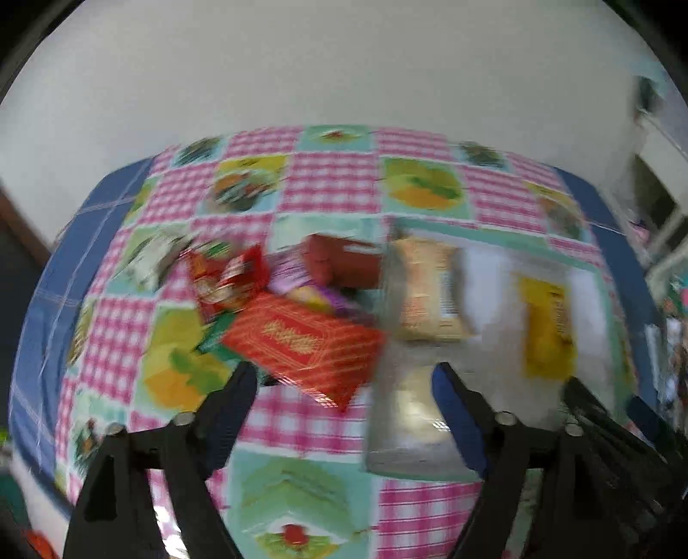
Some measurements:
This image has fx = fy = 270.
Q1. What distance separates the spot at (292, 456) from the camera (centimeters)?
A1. approx. 18 cm

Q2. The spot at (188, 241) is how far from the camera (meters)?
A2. approx. 0.29 m

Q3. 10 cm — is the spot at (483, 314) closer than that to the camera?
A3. no

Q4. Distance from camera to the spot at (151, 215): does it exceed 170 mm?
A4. yes

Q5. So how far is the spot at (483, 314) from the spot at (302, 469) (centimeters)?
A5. approx. 21 cm

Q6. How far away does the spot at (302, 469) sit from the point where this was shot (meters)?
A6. approx. 0.17 m

